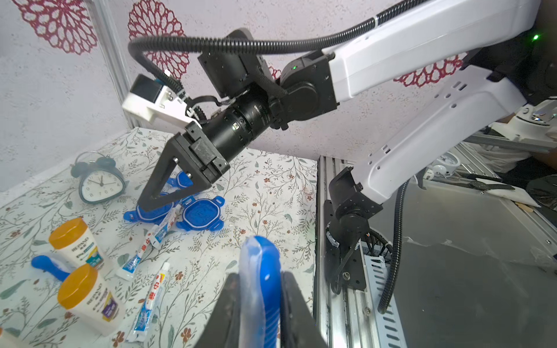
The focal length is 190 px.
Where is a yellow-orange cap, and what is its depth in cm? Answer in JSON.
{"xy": [78, 284], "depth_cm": 22.6}
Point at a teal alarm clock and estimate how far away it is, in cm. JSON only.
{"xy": [101, 181], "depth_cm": 43.9}
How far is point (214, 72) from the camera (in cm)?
22.7
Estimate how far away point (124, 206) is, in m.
0.47
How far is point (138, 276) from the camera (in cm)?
34.8
